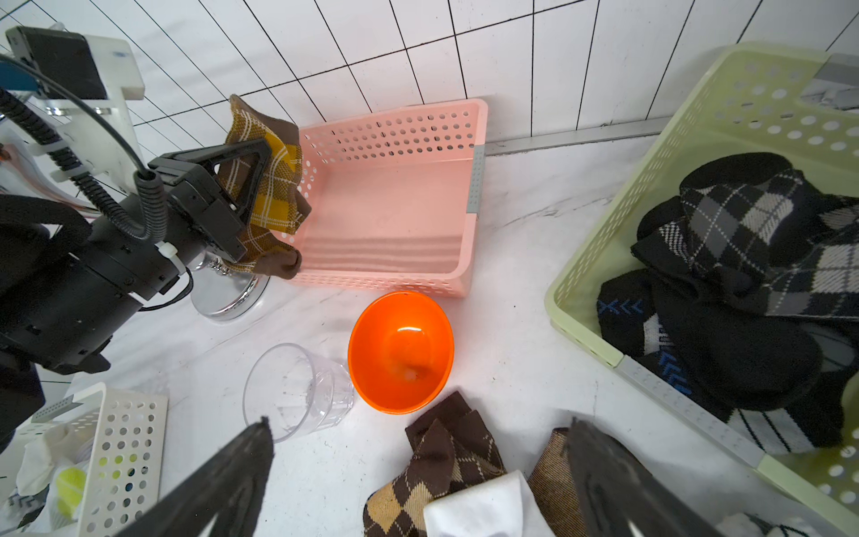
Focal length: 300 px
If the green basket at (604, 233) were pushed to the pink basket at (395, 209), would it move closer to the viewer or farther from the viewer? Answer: Farther
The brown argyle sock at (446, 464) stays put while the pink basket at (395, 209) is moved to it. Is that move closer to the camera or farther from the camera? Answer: Closer
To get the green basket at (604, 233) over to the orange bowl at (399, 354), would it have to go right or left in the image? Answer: Left
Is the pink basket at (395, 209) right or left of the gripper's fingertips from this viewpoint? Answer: Left
